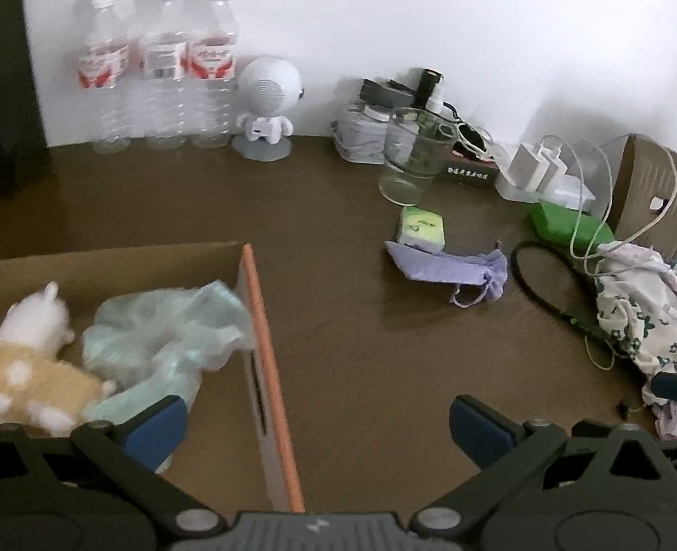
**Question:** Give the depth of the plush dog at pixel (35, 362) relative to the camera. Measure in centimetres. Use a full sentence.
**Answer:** The plush dog at pixel (35, 362) sits 22.9 cm from the camera.

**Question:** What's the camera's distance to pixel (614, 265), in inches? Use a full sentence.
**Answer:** Pixel (614, 265) appears at a camera distance of 18.4 in.

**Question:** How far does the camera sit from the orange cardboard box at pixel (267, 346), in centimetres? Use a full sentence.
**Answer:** The camera is separated from the orange cardboard box at pixel (267, 346) by 26.1 cm.

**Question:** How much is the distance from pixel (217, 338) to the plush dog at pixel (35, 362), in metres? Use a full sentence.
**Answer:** Between pixel (217, 338) and the plush dog at pixel (35, 362), the distance is 0.138 m.

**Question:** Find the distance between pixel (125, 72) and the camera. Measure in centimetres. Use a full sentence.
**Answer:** Pixel (125, 72) appears at a camera distance of 42.3 cm.

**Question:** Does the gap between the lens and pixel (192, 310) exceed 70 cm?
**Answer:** no

